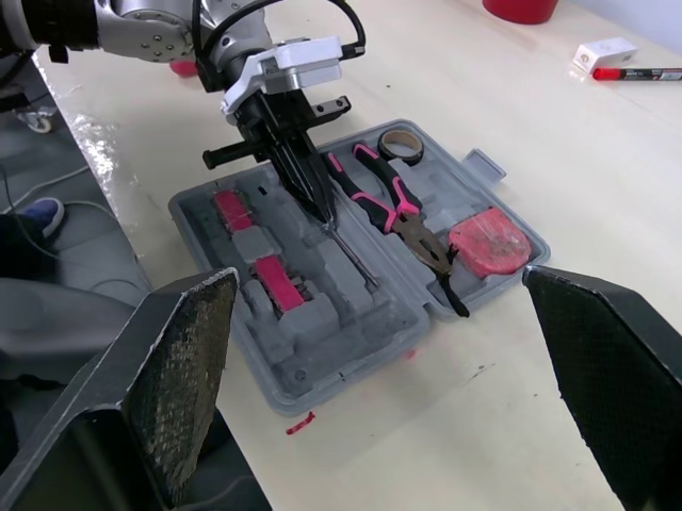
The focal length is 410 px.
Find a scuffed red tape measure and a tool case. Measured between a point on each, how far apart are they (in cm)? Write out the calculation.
Scuffed red tape measure: at (493, 247), depth ≈ 32.2 cm
Tool case: at (306, 351), depth ≈ 26.0 cm
Gap across the image ≈ 15.6 cm
Depth gap = 32.2 - 26.0 = 6.2 cm
Straight-line distance = √(gap across the image² + depth gap²) = √(15.6² + 6.2²) = 16.8 cm
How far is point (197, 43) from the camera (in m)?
0.298
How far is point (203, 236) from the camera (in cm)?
30.8
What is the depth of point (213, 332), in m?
0.085
